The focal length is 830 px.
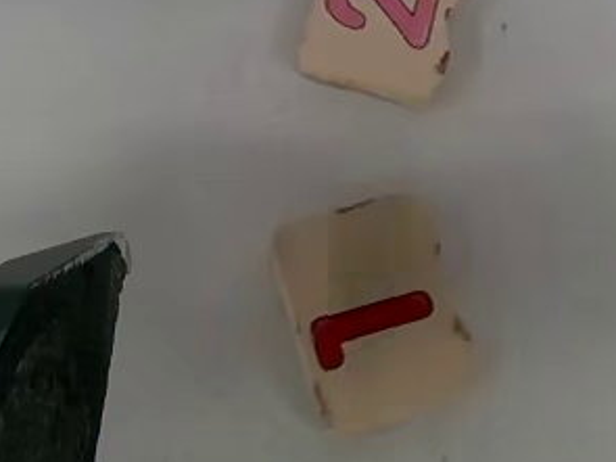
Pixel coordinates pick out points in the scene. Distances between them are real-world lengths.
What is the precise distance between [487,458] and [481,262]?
32 mm

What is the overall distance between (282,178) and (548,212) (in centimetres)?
4.8

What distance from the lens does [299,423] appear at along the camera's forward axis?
0.133 metres

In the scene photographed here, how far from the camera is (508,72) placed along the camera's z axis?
0.511 ft

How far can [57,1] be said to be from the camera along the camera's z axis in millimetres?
154

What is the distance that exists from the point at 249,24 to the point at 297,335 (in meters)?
0.060

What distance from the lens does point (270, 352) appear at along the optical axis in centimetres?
13.7

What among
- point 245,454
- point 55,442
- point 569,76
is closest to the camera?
point 55,442

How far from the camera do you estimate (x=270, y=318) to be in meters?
0.138

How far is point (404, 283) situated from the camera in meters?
0.139

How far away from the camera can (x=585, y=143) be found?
5.99 inches

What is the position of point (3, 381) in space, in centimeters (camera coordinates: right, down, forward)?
(-2.5, 1.2, 6.9)

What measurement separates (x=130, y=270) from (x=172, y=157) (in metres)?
0.022

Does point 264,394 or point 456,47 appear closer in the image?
point 264,394

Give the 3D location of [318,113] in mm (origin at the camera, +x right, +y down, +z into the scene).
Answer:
(2, -21, 150)

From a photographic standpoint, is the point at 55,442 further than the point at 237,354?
No

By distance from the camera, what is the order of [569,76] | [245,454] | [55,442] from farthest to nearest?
[569,76]
[245,454]
[55,442]

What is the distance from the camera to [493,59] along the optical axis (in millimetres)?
156

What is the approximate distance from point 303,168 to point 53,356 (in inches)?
2.96

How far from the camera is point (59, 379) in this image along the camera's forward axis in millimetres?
82

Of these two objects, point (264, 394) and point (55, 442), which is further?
point (264, 394)

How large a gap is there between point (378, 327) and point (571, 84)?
0.062 meters

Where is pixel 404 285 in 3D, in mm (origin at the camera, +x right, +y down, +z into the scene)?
(16, 9, 139)
